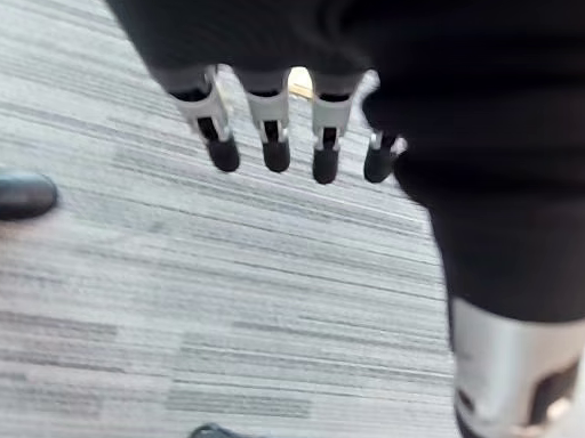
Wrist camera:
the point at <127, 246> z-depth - 516 millimetres
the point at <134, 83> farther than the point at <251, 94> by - 426 millimetres
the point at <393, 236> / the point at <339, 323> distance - 184 millimetres
